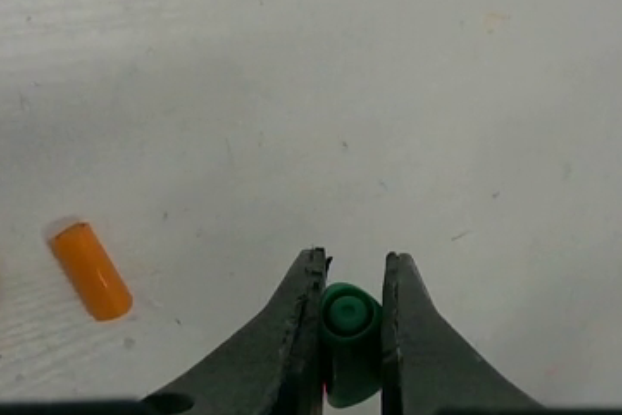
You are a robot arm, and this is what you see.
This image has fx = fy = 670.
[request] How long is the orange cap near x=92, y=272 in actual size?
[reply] 3.2 centimeters
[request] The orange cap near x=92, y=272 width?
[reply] 1.3 centimeters
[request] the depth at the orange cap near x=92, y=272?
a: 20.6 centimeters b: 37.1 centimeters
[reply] a
